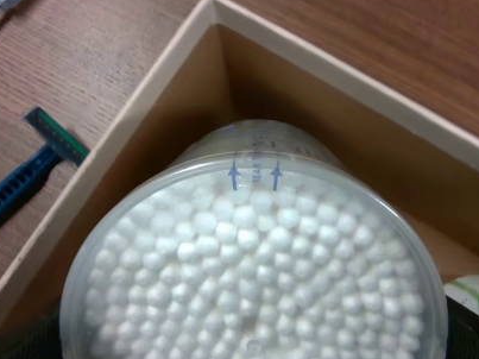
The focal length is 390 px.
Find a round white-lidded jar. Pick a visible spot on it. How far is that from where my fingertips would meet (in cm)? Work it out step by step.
Where the fingertips would meet: pixel (263, 305), depth: about 9.5 cm
Round white-lidded jar: pixel (252, 272), depth: about 7.7 cm
Ahead = object depth - fingertip depth = 7.7 - 9.5 = -1.8 cm
Right of the fingertips: about -0.2 cm
Down from the fingertips: about -1.3 cm
Total distance = sqrt(ahead^2 + right^2 + down^2) = sqrt((-1.8)^2 + (-0.2)^2 + (-1.3)^2) = 2.2 cm
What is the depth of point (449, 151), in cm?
12.2
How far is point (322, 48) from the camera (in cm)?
22.6
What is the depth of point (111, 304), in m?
0.08
